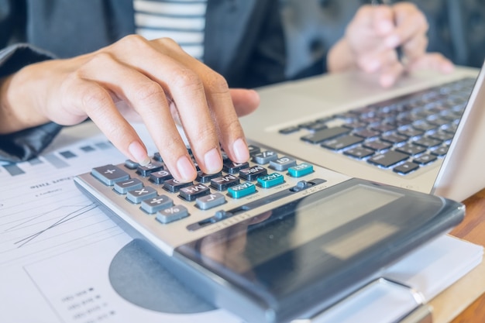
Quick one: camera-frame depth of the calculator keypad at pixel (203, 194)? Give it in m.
0.410 m.
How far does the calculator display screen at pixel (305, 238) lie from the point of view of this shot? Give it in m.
0.363 m.
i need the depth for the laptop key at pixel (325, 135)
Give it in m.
0.537 m.
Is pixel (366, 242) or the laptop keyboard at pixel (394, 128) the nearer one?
Pixel (366, 242).
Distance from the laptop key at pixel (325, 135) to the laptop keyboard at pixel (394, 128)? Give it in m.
0.052 m.
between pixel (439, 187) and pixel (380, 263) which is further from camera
Pixel (439, 187).
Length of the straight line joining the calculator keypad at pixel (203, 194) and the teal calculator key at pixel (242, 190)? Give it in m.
0.021 m.
